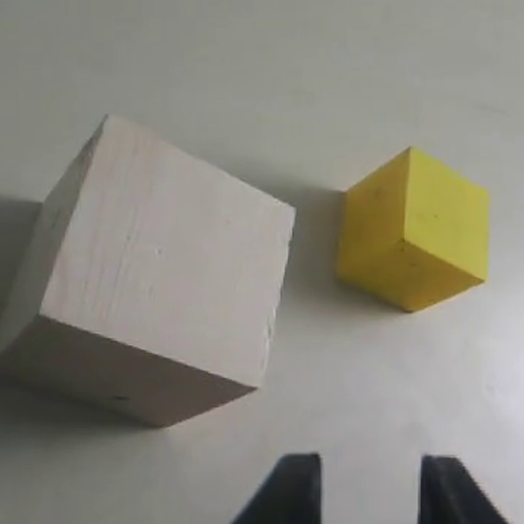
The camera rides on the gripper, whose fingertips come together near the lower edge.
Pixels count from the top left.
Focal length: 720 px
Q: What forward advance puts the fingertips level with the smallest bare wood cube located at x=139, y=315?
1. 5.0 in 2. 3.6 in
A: 1
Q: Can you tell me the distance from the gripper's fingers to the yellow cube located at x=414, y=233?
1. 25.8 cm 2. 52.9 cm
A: 1
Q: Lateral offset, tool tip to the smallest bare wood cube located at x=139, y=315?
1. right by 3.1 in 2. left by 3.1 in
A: 2
